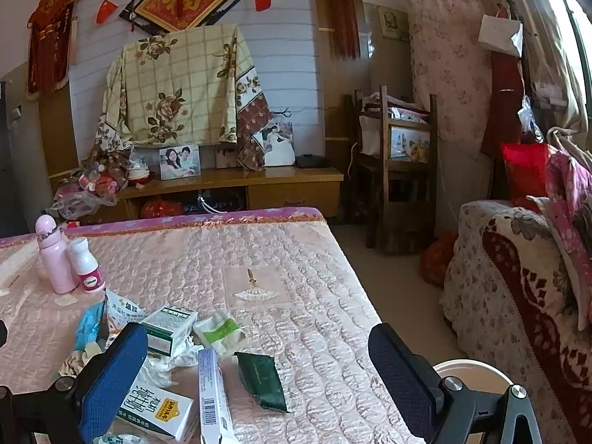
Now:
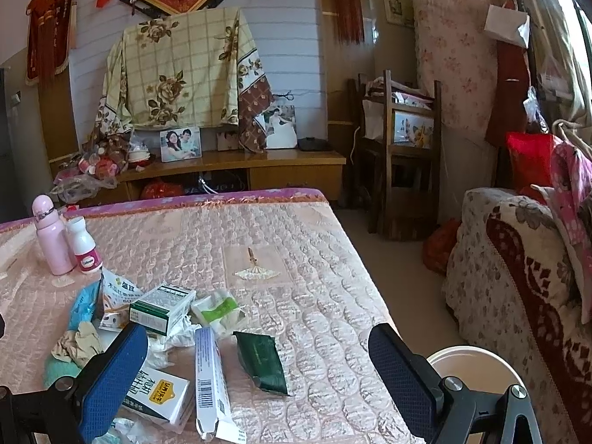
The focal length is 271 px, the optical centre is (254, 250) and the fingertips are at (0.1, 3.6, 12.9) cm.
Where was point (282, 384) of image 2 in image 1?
[282, 401]
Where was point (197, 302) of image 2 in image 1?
[199, 323]
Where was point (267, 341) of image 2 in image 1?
[267, 361]
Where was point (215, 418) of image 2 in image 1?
[219, 434]
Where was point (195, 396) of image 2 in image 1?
[199, 414]
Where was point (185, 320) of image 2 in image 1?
[187, 341]
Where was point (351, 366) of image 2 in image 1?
[348, 383]
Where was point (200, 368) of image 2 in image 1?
[203, 388]
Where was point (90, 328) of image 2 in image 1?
[95, 348]
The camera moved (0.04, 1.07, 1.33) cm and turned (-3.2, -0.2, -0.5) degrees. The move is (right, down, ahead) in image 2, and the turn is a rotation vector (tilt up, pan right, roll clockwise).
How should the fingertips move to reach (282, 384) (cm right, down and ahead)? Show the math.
In image 1: (282, 401)
Lens distortion: too large to triangulate
Depth ≈ 24.6 cm
Right of the camera ≈ 2.9 cm
Down from the camera ≈ 13.4 cm
Offset = (right, down, depth) - fingertips = (2.9, 13.4, 24.6) - (0.1, 3.6, 12.9) = (2.8, 9.8, 11.7) cm
Between the fingers? no
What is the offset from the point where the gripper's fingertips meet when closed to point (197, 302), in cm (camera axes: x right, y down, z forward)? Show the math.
In image 1: (199, 323)
Lens distortion: small
Corrected for the turn = (199, 323) rotated by (3.2, 0.2, 0.5) degrees = (200, 306)
Parallax in y = 306 - 302 = 4 px, too small to triangulate
Depth ≈ 35.6 cm
Right of the camera ≈ -7.7 cm
Down from the camera ≈ 7.0 cm
Offset = (right, down, depth) - fingertips = (-7.7, 7.0, 35.6) - (0.1, 3.6, 12.9) = (-7.8, 3.4, 22.7) cm
Between the fingers? no
